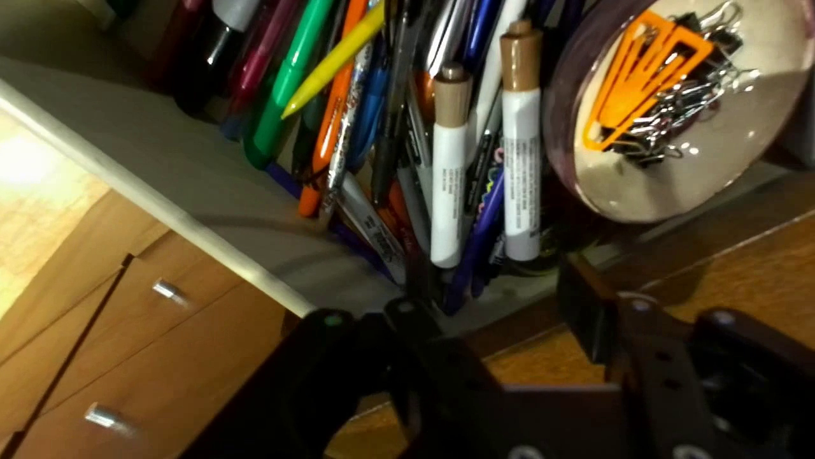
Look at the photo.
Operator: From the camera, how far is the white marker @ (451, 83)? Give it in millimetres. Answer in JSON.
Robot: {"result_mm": 204}
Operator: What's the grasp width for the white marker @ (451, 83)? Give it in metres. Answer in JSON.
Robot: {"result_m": 0.016}
